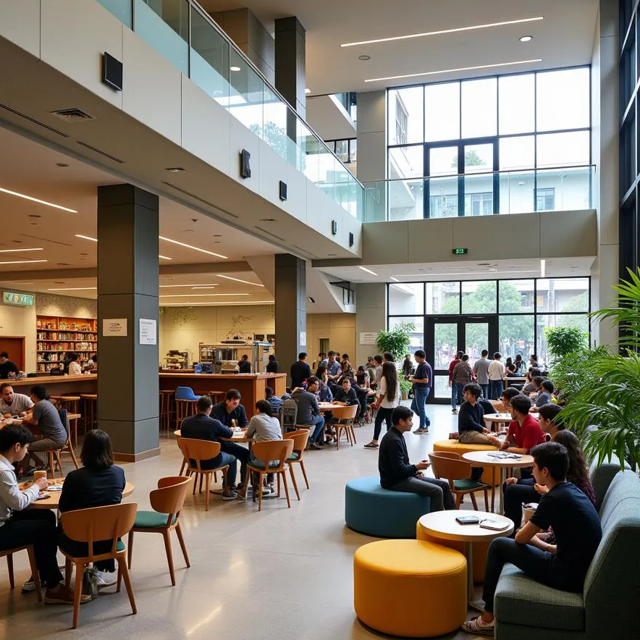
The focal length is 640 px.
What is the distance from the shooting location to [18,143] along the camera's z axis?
21.9 feet

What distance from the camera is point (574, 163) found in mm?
15851

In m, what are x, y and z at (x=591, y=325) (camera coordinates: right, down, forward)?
(5.68, 0.11, 13.41)

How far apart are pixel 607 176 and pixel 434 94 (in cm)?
761

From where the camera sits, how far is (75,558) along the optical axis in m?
3.96

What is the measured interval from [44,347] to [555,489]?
816 inches

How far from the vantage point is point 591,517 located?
357 cm

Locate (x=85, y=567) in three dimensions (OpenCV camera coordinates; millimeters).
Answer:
(-1602, 1690, 4359)

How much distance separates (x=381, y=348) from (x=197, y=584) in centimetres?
1495

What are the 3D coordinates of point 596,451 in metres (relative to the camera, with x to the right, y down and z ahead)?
(1.33, 0.63, 3.09)

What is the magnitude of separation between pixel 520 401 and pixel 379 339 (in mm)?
12901

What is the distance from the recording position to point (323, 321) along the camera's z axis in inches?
803

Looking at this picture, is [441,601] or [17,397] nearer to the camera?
[441,601]

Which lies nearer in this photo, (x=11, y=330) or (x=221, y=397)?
(x=221, y=397)

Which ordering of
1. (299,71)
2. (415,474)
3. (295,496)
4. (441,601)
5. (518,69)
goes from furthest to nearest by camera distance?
(518,69) → (299,71) → (295,496) → (415,474) → (441,601)

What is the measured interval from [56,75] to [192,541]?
13.3 ft

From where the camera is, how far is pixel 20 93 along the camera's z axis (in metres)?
5.38

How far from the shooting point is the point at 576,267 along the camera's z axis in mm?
15854

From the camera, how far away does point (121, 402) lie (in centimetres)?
873

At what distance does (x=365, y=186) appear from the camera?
15241 mm

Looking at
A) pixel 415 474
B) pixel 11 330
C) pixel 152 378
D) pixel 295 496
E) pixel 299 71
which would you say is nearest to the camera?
pixel 415 474

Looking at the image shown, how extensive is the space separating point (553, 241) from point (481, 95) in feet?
18.6

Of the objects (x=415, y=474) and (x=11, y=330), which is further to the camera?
(x=11, y=330)
